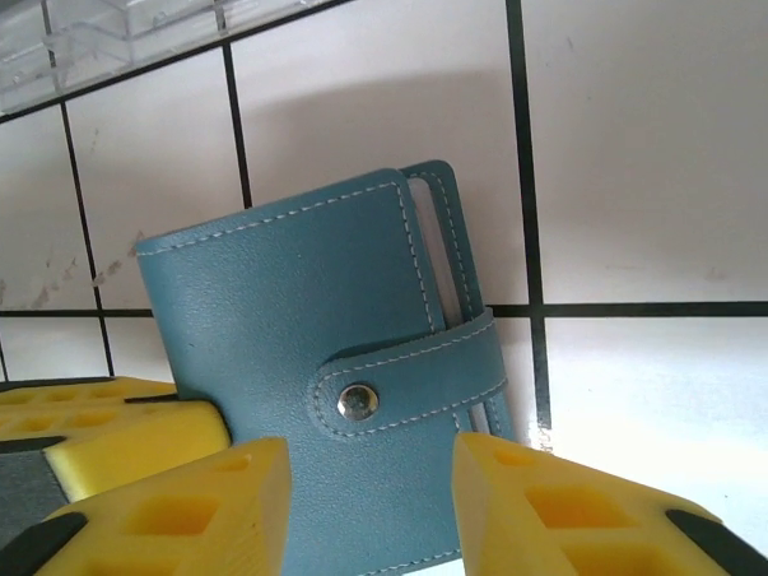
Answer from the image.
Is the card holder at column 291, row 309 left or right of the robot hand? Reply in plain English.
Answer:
That's left.
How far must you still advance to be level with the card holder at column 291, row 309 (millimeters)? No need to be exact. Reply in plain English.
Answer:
37 millimeters forward.
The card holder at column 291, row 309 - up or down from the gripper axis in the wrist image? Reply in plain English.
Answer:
Shift up, then it points at the card holder at column 291, row 309.
